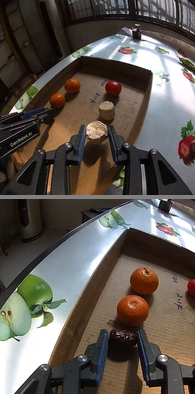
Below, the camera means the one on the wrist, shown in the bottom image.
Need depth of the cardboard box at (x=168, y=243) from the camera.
The camera is 18.5 centimeters from the cardboard box at (x=168, y=243).

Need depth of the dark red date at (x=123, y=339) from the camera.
The camera is 11.4 centimeters from the dark red date at (x=123, y=339).

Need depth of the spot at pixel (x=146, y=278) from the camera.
The camera is 14.1 centimeters from the spot at pixel (x=146, y=278).

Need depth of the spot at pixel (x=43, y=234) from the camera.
The camera is 159.6 centimeters from the spot at pixel (x=43, y=234).

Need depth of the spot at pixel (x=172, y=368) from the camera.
The camera is 6.0 centimeters from the spot at pixel (x=172, y=368).

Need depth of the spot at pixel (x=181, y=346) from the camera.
The camera is 12.0 centimeters from the spot at pixel (x=181, y=346).

